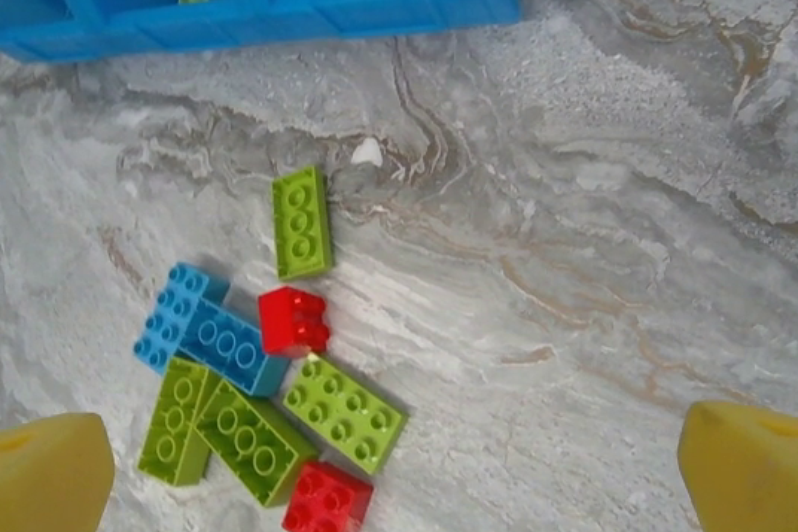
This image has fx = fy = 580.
**Suppose a grasp at the current spot misses the blue brick at (x=219, y=340). Seen from the camera, which side of the empty grasp is the blue brick at (x=219, y=340) on, right or left?**
left

**Suppose the planner mirrors the frame horizontally. Which side, right or left, holds the blue brick at (x=219, y=340)?**
right

**If you slide a card upward over the picture from the bottom, which of the lime green brick at (x=338, y=409) or the small red plastic brick at (x=329, y=504) disappears later?**
the lime green brick

